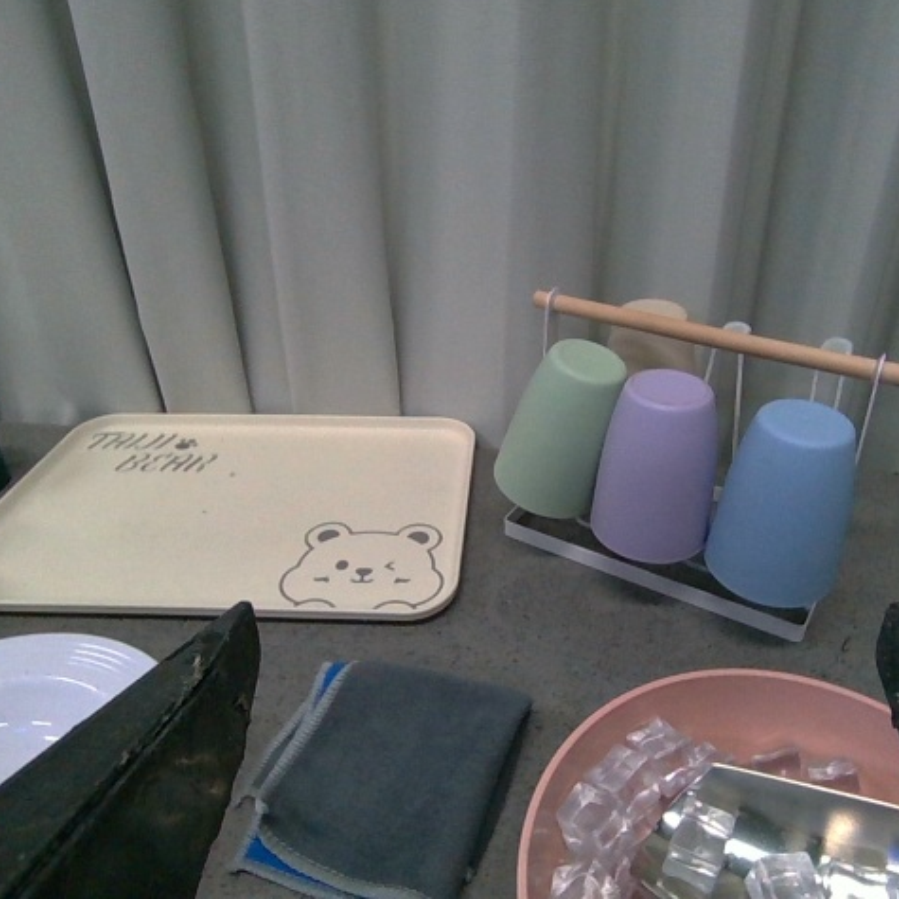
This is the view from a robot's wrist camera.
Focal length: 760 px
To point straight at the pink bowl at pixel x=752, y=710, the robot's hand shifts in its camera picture down.
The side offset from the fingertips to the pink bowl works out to 10.9 centimetres right.
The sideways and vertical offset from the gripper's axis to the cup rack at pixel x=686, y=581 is 12.4 centimetres right and 26.3 centimetres down.
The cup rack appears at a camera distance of 51.4 centimetres.
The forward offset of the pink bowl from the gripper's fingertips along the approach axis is 15.9 centimetres.
